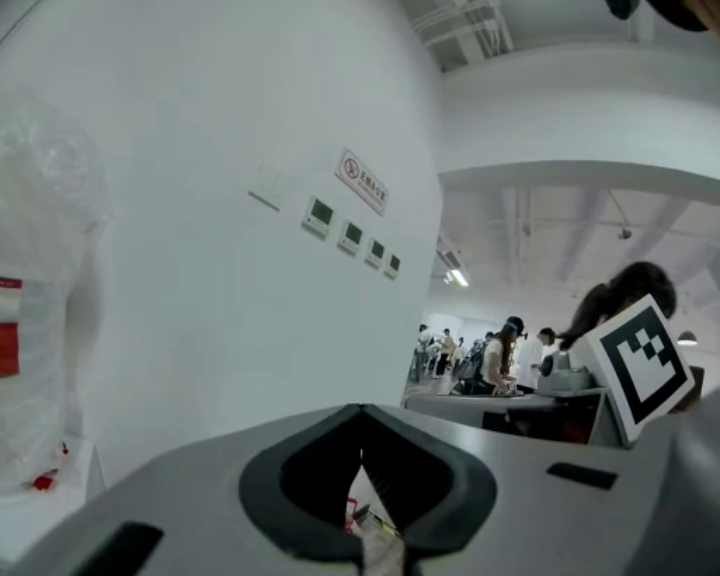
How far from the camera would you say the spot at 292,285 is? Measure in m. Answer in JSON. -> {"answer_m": 0.53}
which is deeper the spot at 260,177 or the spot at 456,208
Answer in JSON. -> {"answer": "spot at 456,208"}
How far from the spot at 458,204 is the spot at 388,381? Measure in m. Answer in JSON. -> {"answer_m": 3.26}
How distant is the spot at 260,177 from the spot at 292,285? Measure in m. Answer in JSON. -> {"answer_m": 0.27}
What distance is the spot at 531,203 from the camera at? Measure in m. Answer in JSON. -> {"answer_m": 2.54}
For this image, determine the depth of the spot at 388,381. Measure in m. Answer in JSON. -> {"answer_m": 0.91}
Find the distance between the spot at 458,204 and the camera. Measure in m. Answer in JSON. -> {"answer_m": 3.20}
